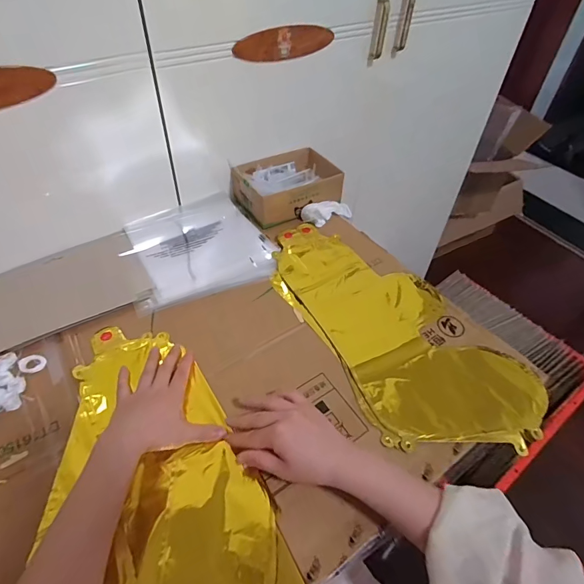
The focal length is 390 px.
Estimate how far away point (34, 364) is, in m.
0.492
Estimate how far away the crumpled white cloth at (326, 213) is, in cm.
74.0
